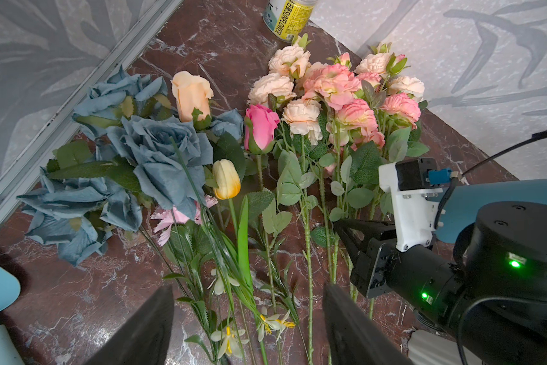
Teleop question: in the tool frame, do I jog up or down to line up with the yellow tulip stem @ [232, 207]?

down

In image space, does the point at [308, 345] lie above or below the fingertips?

below

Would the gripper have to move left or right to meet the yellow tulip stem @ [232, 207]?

left

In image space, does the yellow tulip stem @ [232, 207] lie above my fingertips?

yes

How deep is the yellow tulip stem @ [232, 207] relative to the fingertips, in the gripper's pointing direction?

15 centimeters

